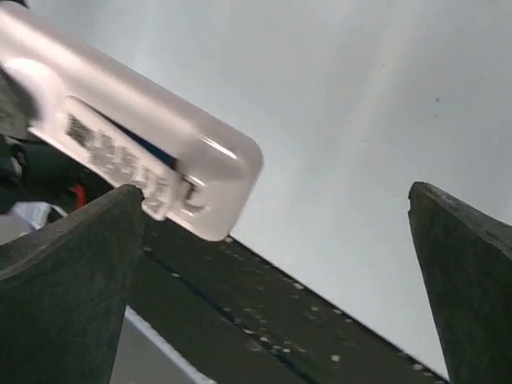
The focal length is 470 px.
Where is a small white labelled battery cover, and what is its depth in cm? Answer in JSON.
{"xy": [91, 94], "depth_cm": 17.8}
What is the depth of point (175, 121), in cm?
17.2
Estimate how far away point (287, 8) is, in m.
0.403
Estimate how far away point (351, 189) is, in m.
0.355
